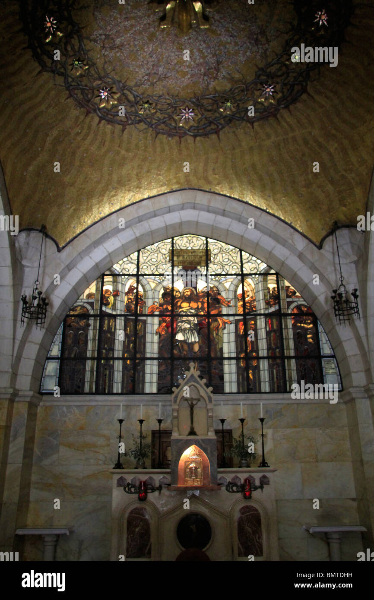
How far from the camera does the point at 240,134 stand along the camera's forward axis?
982cm

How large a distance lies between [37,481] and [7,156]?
5970 mm

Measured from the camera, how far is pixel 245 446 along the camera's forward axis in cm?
945

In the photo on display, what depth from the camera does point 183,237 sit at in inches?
452

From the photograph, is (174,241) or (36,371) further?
(174,241)

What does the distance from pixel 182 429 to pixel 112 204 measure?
190 inches

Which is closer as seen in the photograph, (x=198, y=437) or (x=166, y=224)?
(x=198, y=437)

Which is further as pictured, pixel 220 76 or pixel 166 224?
pixel 166 224

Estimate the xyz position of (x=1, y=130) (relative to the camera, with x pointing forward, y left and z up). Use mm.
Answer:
(8430, 3121, 2858)

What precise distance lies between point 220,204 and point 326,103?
2913 millimetres

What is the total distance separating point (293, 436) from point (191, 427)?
7.39ft

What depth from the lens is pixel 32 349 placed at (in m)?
9.62

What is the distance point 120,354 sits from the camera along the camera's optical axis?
1048 cm

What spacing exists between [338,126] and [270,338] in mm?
4359

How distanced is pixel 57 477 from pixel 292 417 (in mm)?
4635

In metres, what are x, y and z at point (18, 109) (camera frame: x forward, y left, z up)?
(8.54, 2.88, 3.25)

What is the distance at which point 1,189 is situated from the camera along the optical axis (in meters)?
8.80

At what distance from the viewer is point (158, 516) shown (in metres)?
8.25

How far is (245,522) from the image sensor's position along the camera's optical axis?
8211 mm

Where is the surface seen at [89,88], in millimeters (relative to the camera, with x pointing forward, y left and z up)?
(8977, 1749, 3804)

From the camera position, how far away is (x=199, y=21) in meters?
8.32
